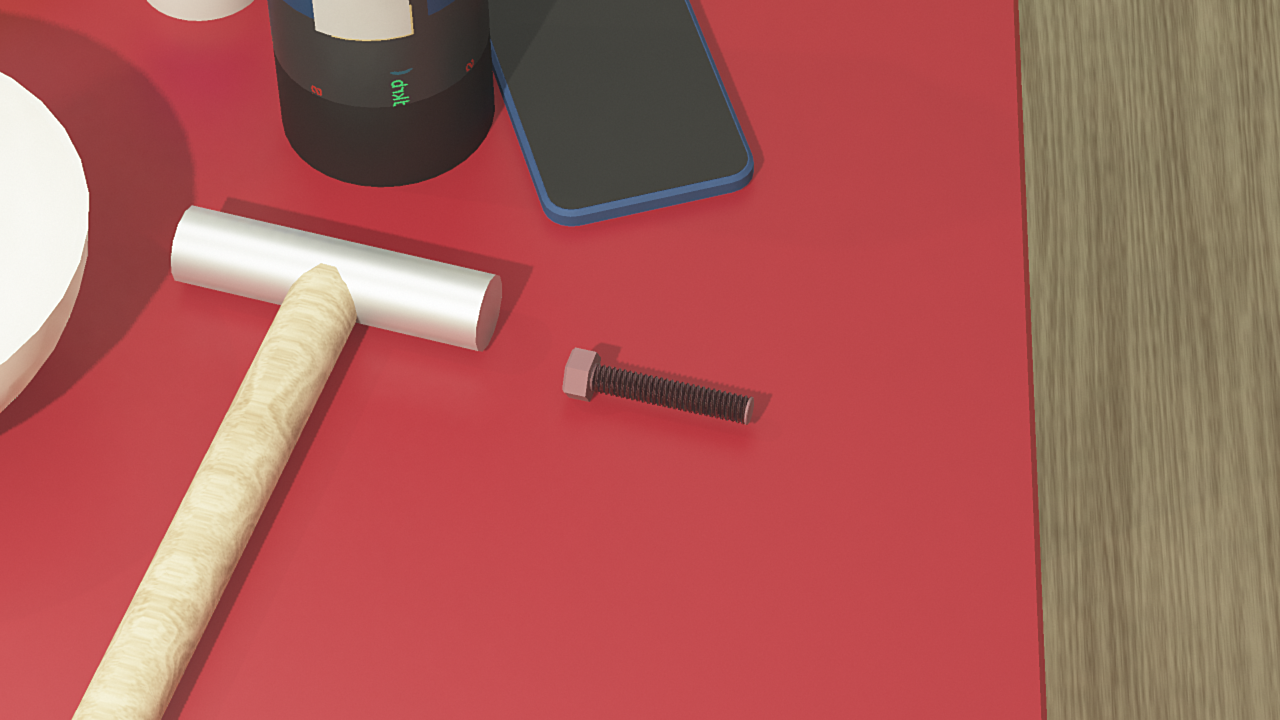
**How far is the hammer at (266, 417) from where the picture was taken in meters? Use a full sentence.**
In this image, the depth of the hammer at (266, 417) is roughly 1.43 meters.

**Say whether the bolt at (650, 389) is located less than 0.6 meters from the camera that shot this. (Y/N)**
N

**The spot at (209, 592) is how far from the camera in meters? Use a full sentence.**
In this image, the depth of the spot at (209, 592) is roughly 1.39 meters.

**Give me the range from the camera to the spot at (700, 91). Use meters. Use a full sentence.**
The image puts the spot at (700, 91) at a depth of 1.55 meters.

**If I'm looking through this camera, how far away is the spot at (650, 375) in meters? Use a full sentence.**
The spot at (650, 375) sits 1.46 meters from the camera.

**Find the depth of the spot at (455, 679). Use meters. Use a full sentence.**
Judging by eye, the spot at (455, 679) is 1.39 meters from the camera.

**Can you tell how far the spot at (469, 297) is from the camera in meters? Use a full sentence.**
The image puts the spot at (469, 297) at a depth of 1.46 meters.

**So how far away from us is the spot at (635, 133) in this picture in meters? Use a full sentence.**
The camera is separated from the spot at (635, 133) by 1.54 meters.

